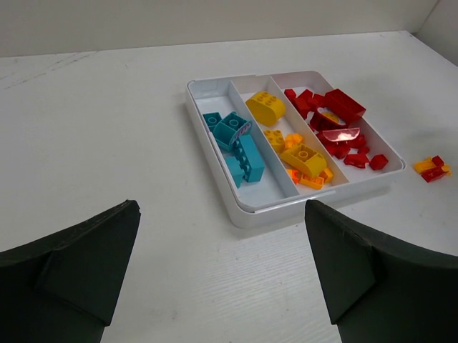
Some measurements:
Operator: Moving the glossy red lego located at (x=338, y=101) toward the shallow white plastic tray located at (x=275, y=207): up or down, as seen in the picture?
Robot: Down.
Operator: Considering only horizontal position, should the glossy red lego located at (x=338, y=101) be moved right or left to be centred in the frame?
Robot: Left.
